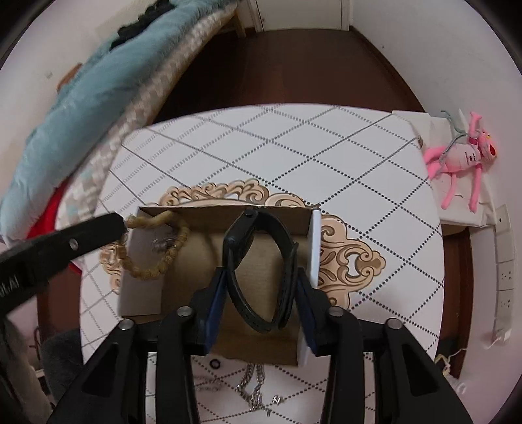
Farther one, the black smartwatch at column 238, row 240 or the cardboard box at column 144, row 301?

That would be the cardboard box.

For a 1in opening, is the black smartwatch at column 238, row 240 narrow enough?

Nope.

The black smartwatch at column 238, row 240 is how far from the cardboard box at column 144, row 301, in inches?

Somewhere around 6in.

